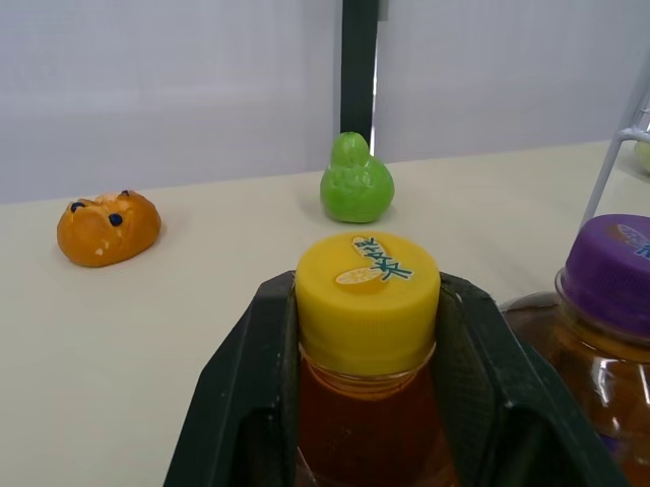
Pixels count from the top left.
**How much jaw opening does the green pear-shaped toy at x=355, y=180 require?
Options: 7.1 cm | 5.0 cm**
7.1 cm

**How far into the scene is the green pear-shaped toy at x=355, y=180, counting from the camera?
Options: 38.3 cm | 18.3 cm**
38.3 cm

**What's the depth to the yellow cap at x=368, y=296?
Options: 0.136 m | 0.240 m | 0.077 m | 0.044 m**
0.077 m

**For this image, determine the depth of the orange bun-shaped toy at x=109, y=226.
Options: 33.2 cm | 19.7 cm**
33.2 cm

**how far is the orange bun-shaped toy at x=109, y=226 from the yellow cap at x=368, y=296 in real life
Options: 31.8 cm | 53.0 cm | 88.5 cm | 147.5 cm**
31.8 cm

